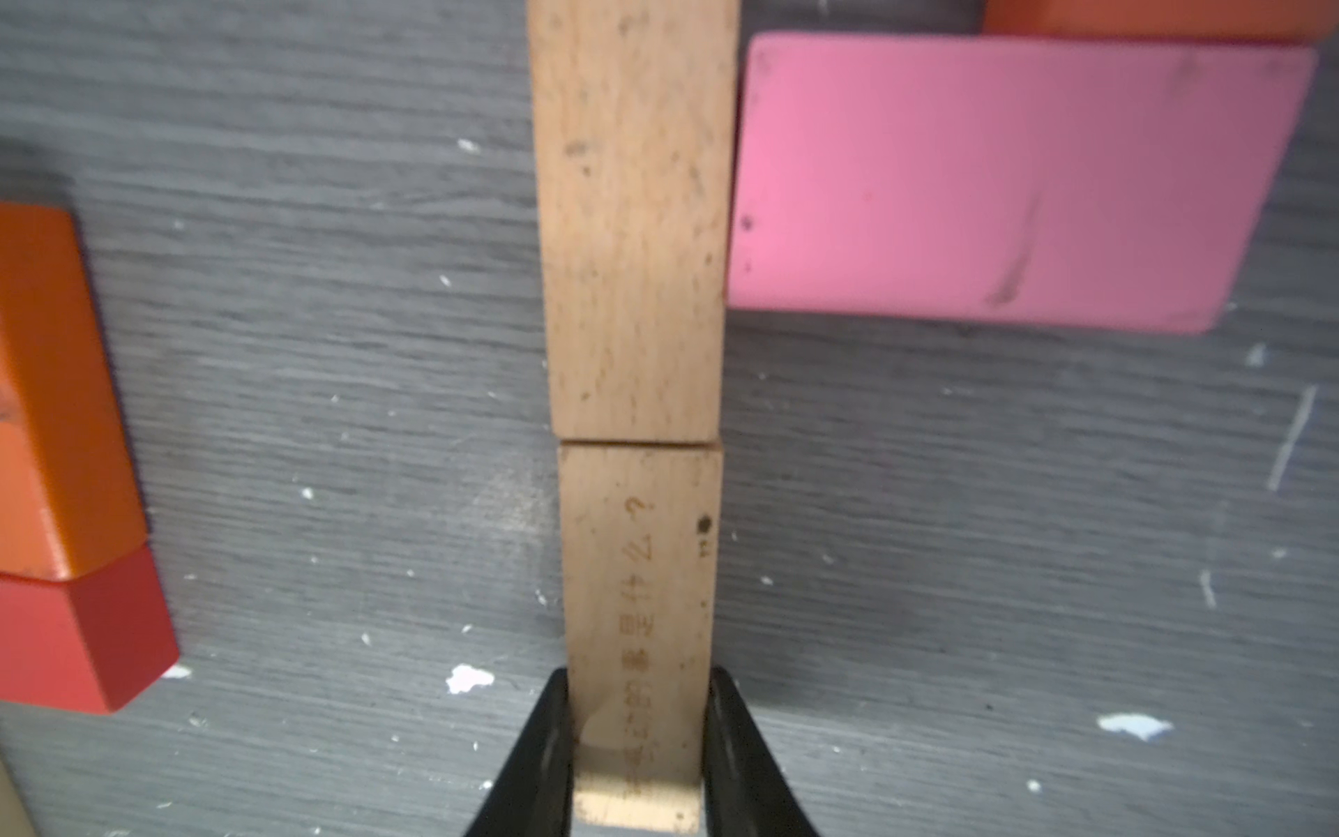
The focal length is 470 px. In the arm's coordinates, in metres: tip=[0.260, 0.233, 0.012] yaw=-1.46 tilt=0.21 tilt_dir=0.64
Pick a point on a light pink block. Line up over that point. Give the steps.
Light pink block: at (969, 178)
Spot straight below the gripper: (649, 688)
Offset right in the image ≈ 0.039 m
Offset up in the image ≈ 0.086 m
Image right, in the arm's axes = (cos(yaw), sin(yaw)) = (cos(-1.46), sin(-1.46)) = (0.111, -0.994)
Image up, in the arm's axes = (-sin(yaw), cos(yaw)) = (0.994, 0.111)
Move = offset right × image right + offset up × image up = 0.039 × (0.111, -0.994) + 0.086 × (0.994, 0.111) = (0.090, -0.029) m
Target = tip + move = (0.260, 0.233) + (0.090, -0.029) = (0.350, 0.204) m
Length of the move = √(0.090² + (-0.029)²) = 0.095 m
Lined up already (within 0.02 m)? 0.095 ≥ 0.02, so no
